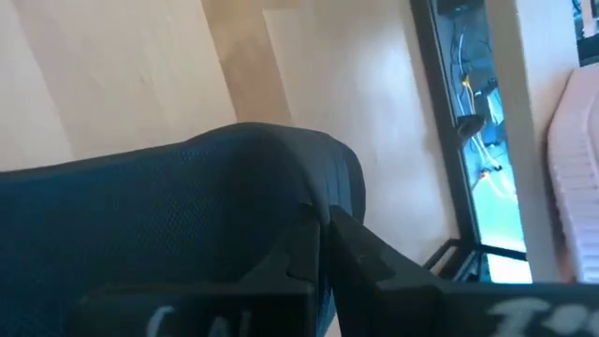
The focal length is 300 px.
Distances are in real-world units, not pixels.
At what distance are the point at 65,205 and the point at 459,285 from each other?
0.132 m

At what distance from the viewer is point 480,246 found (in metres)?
0.440

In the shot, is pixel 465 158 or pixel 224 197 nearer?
pixel 224 197

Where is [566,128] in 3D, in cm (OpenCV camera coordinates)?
(14.1, -2.2, 15.9)

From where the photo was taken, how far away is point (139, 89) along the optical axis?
6.61 inches

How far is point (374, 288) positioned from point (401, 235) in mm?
294

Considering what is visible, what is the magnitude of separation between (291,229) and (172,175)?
0.066 m

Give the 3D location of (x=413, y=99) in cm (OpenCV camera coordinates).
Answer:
(14.0, -8.5, 37.0)

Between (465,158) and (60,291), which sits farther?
(465,158)

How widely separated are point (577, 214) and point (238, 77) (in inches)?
8.07

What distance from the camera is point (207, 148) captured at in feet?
0.417

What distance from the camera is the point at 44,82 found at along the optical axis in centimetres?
14.1

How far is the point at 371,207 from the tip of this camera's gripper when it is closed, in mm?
200

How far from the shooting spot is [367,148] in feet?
0.990

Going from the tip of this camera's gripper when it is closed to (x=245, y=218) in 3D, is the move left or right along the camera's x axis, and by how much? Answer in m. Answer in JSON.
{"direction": "left", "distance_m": 0.032}

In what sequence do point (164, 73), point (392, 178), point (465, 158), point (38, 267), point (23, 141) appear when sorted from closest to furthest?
point (38, 267)
point (23, 141)
point (164, 73)
point (392, 178)
point (465, 158)

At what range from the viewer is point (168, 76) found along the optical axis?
0.586 feet

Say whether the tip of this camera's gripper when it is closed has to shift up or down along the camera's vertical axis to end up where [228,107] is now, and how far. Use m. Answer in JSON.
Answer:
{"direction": "up", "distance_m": 0.060}

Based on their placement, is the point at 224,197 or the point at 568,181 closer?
the point at 224,197

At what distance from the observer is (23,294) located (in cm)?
11.0

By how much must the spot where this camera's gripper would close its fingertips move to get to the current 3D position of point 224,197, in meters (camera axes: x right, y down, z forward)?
(-0.041, -0.007, 0.019)

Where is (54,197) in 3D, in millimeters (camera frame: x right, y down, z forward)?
(-91, 11, 113)

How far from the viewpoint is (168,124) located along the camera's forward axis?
0.581 ft

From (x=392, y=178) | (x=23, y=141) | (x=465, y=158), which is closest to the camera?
(x=23, y=141)

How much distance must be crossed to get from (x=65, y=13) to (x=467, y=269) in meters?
0.489

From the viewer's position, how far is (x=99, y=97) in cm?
15.5

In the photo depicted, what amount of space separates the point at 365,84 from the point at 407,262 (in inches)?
10.56
